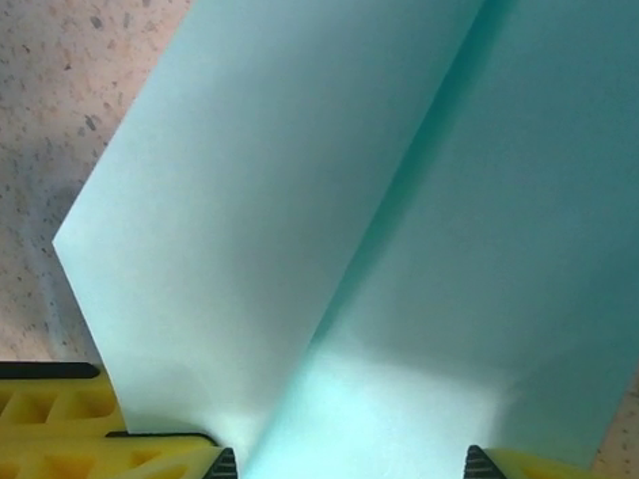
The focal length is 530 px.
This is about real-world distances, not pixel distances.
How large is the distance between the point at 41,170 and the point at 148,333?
92mm

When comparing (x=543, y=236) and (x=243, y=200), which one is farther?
(x=243, y=200)

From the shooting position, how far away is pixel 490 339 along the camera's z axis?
0.292 feet

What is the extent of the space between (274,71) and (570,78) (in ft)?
0.162

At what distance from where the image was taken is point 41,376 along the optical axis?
0.425 feet

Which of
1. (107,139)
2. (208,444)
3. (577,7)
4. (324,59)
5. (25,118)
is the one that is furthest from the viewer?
(25,118)

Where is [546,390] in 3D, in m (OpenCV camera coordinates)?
(0.038, 0.025, 0.085)

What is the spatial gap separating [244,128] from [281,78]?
0.037 feet

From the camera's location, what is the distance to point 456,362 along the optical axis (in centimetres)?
9.4

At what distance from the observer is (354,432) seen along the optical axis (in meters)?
0.116

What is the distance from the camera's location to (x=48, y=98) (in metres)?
0.160

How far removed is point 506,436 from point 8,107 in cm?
17.7

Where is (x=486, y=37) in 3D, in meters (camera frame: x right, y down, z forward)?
(0.024, -0.029, 0.078)

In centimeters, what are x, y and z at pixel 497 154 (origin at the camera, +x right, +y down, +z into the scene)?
(2.7, -1.3, 8.1)

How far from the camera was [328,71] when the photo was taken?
0.094 metres

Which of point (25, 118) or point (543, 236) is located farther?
point (25, 118)

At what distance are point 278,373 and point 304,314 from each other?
1.6 centimetres

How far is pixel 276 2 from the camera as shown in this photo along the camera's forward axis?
94 mm

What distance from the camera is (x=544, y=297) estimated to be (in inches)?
3.21

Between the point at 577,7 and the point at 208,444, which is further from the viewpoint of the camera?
the point at 208,444

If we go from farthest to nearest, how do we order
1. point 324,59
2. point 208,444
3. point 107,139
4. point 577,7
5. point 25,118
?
1. point 25,118
2. point 107,139
3. point 208,444
4. point 324,59
5. point 577,7

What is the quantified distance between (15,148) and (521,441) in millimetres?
178

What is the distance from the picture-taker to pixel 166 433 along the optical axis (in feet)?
0.384
